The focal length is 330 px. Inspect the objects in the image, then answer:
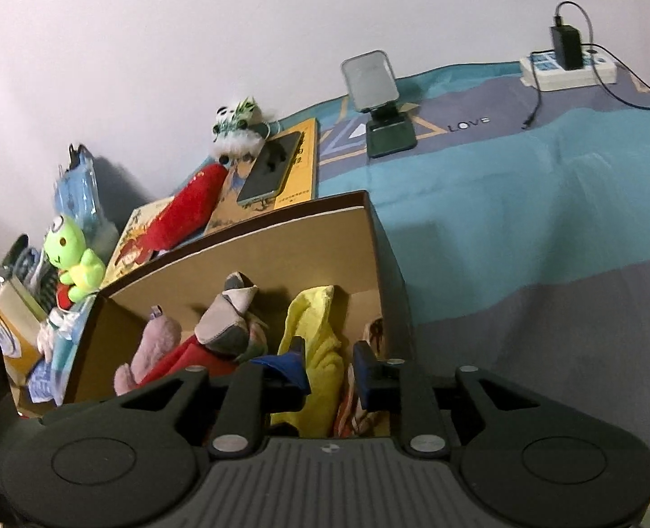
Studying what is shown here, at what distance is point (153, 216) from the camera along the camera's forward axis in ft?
1.993

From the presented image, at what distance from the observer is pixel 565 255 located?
238 millimetres

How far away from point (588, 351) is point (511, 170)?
214 mm

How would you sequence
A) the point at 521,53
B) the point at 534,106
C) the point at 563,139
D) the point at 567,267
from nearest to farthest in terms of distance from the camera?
the point at 567,267 < the point at 563,139 < the point at 534,106 < the point at 521,53

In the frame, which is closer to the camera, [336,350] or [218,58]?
[336,350]

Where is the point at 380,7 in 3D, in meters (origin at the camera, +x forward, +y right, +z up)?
(0.402, 0.083, 0.395)

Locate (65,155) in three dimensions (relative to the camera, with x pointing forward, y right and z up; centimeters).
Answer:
(62.8, -66.0, 27.2)

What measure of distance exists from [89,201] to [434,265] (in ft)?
2.252

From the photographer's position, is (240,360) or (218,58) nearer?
(240,360)

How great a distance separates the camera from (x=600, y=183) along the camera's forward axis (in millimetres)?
254

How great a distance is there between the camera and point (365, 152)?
458 millimetres

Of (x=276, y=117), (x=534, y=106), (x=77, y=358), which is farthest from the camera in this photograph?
(x=276, y=117)

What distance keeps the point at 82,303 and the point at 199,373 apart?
2.229ft

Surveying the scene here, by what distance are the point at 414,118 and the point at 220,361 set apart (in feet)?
1.396

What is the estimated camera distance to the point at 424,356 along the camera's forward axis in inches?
9.85

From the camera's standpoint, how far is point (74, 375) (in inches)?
10.15

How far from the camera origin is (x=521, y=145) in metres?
0.331

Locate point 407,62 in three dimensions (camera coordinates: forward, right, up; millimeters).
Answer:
(473, 135, 334)

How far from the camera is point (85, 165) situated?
0.582m

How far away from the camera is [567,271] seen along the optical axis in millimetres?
229

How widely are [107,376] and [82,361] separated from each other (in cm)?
3.3

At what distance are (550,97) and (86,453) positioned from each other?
563mm

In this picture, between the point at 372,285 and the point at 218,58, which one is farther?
the point at 218,58
